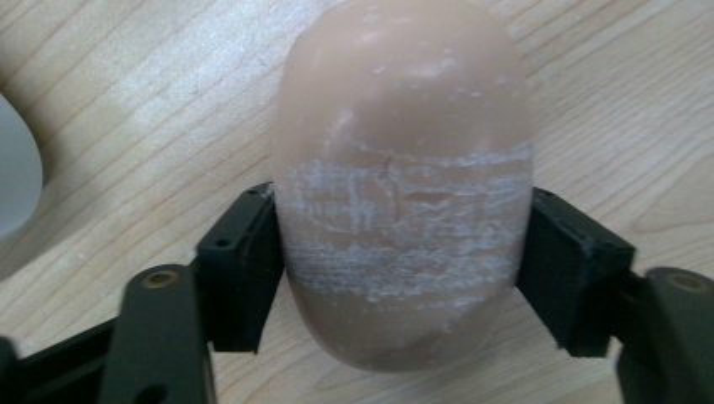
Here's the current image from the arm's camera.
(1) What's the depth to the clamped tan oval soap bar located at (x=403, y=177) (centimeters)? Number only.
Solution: 7.0
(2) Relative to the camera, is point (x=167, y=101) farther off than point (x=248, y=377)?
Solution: No.
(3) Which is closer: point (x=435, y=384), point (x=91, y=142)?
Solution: point (x=91, y=142)
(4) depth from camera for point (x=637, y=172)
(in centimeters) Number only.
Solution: 9.9
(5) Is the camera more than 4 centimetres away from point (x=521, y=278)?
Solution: Yes.
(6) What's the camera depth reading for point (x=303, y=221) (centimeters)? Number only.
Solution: 7.6
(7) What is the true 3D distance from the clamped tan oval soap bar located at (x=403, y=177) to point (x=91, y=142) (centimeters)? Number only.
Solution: 8.6
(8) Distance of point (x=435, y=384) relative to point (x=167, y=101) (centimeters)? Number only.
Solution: 11.8
